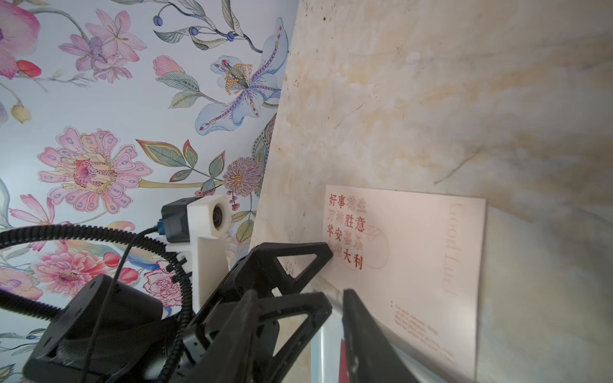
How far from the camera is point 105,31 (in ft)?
0.980

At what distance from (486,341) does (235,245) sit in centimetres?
50.8

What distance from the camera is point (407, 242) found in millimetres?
143

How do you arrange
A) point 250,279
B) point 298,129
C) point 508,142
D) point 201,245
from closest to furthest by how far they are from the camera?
point 508,142, point 201,245, point 250,279, point 298,129

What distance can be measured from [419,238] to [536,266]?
51 millimetres

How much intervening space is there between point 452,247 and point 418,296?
3.8cm

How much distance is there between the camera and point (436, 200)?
0.419 feet

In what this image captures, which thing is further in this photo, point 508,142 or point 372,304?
point 372,304

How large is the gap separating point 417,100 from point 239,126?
1.133 feet

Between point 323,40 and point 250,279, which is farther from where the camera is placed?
point 323,40

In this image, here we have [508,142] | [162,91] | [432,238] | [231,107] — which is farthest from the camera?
[231,107]

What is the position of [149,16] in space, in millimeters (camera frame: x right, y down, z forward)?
(-216, -225, 309)

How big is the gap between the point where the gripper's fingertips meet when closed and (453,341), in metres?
0.090

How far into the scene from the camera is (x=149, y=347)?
16.4cm

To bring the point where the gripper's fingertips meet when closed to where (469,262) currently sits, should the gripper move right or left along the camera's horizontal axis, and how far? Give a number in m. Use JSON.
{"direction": "right", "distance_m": 0.088}

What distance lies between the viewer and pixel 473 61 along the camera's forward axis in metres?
0.115

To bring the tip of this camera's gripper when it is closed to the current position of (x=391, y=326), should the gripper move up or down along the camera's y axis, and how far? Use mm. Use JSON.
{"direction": "down", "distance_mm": 43}

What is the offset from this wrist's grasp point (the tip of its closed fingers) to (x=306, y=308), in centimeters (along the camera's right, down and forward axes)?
(0.4, 2.4, 4.2)

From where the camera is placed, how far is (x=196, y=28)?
0.334 meters

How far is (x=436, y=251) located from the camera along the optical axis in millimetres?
126

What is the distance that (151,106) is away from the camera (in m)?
0.357

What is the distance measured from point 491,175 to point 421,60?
82mm

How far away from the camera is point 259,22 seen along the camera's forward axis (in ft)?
1.185

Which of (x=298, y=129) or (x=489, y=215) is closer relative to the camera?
(x=489, y=215)

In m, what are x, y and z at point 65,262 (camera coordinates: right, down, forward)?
(-0.443, 0.140, 0.406)

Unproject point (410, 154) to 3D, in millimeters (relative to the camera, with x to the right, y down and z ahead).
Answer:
(76, -19, 145)

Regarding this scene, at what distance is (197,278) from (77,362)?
7.8 cm
